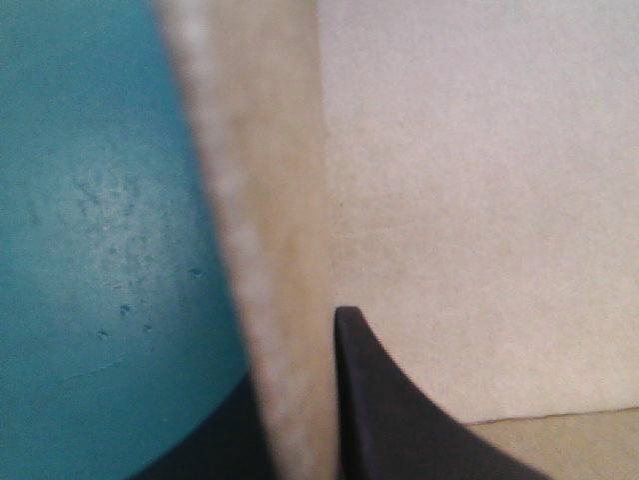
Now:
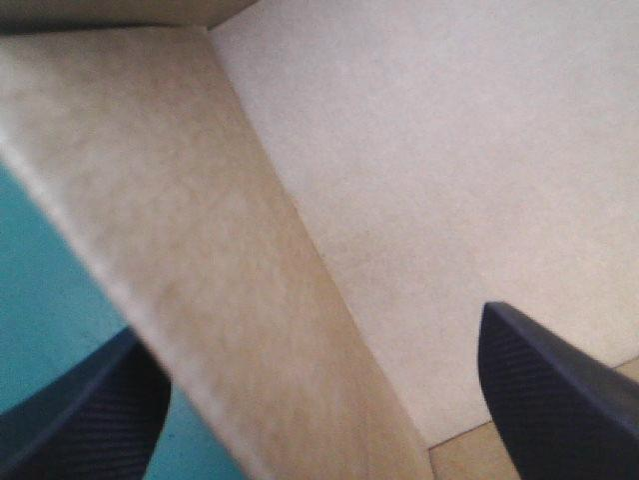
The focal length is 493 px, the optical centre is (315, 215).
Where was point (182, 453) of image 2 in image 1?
[165, 355]
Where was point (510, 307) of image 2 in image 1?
on the gripper
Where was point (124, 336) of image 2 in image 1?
on the gripper
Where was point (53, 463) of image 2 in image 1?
on the gripper
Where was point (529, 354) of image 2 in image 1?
on the gripper
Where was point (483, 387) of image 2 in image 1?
on the gripper
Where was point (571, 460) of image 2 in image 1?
on the gripper
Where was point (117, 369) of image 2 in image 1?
on the gripper
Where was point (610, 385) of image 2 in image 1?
on the gripper
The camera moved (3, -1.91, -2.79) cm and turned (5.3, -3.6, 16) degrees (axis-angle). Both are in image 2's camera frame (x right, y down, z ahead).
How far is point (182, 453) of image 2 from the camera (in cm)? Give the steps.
Same point in image 1: (165, 355)
Lens distortion: small
Corrected for the turn = (165, 355) rotated by (-5.3, 3.6, -16) degrees = (245, 436)
Shift in x = 245 − 182 = 63 px
Pixels from centre = 245 − 315 = -70 px
Depth = (focal length × move right − pixels from centre × move ahead) / shift = (493 × 3 − (-70) × (-2.79)) / 63 = (1479 − 195.3) / 63 = 1283.7 / 63 = 20.4 cm
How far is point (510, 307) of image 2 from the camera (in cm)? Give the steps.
Same point in image 1: it moves with the camera, so can't triangulate
Depth ≈ 11.3 cm
